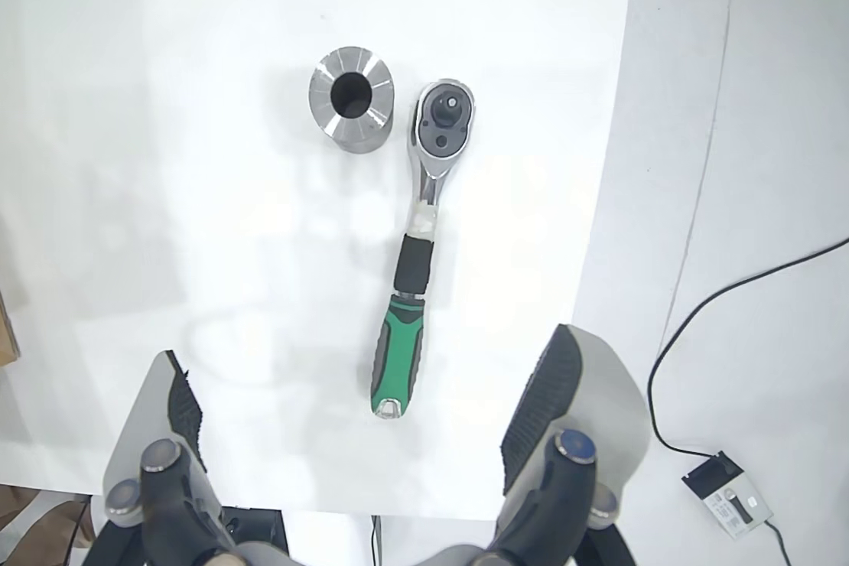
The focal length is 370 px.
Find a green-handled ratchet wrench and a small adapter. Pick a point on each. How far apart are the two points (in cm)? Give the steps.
Green-handled ratchet wrench: pixel (446, 105), depth: about 18.6 cm
Small adapter: pixel (721, 483), depth: about 89.0 cm
Offset in the image plane: about 102.9 cm
Depth offset = 89.0 - 18.6 = 70.4 cm
Distance = sqrt(offset in the image plane^2 + depth offset^2) = sqrt(102.9^2 + 70.4^2) = 124.7 cm
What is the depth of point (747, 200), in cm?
73.1
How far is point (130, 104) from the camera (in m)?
0.212
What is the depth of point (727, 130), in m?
0.696
